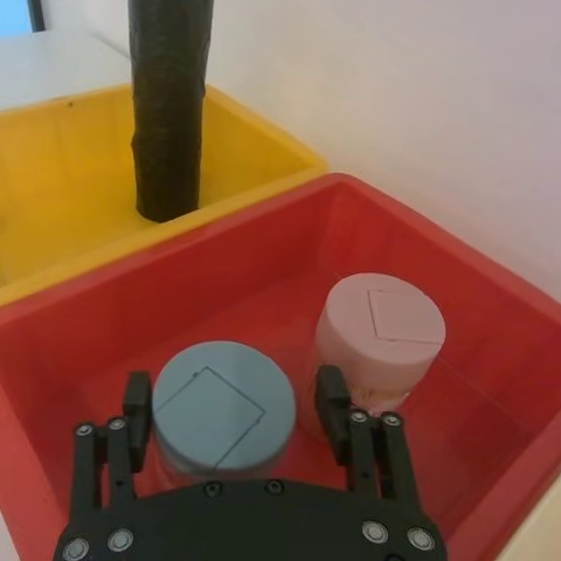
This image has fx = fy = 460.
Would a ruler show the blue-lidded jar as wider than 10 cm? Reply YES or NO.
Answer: NO
